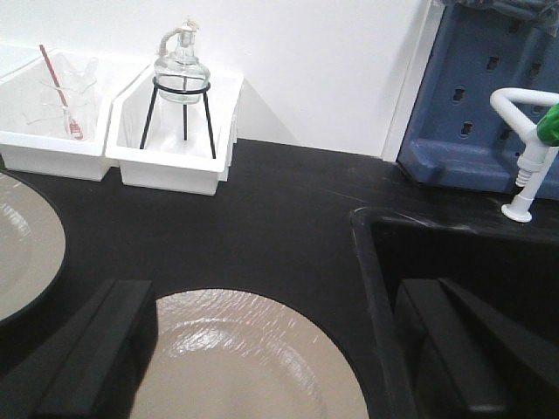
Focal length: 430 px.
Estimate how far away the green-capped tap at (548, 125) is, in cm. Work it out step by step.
Physical span ~ 3.4 cm
Edges: (548, 112), (548, 145)
Span in the image = 145 - 112 = 33 px
Distance = focal length * physical span / span in the image = 430 * 3.4 / 33 = 44.3 cm
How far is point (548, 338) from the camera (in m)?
0.634
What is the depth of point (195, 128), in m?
0.741
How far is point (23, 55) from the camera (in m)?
0.719
